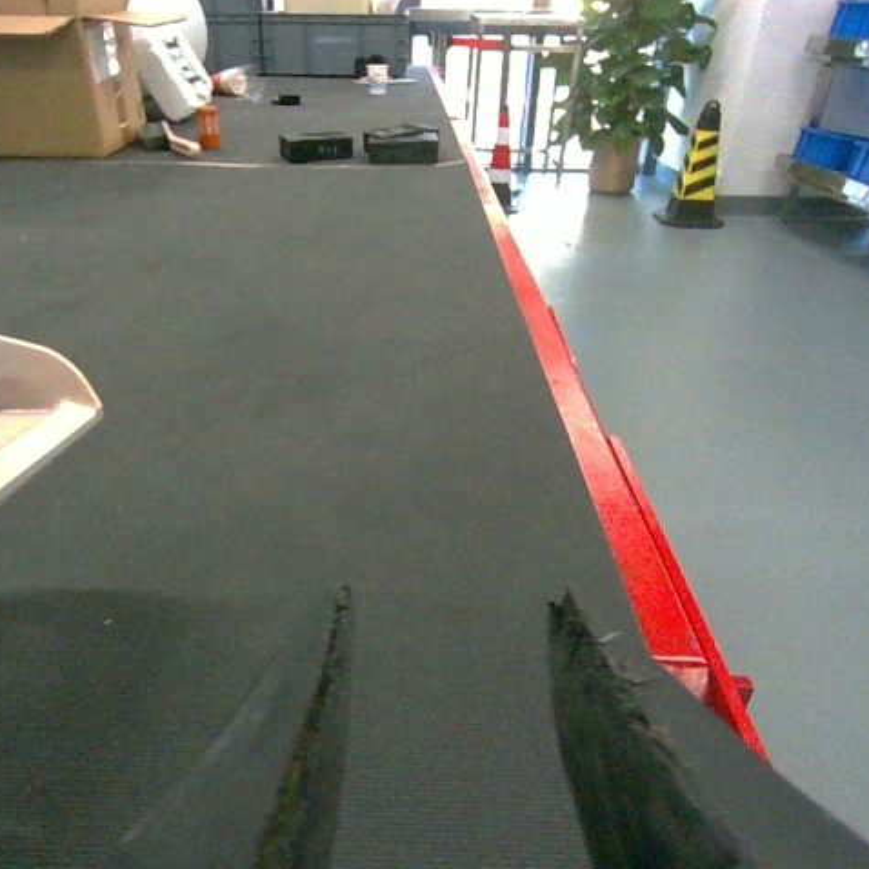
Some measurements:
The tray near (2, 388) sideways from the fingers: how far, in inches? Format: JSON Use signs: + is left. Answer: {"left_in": 7.9}
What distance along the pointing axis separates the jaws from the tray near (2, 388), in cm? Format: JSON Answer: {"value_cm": 24.5}
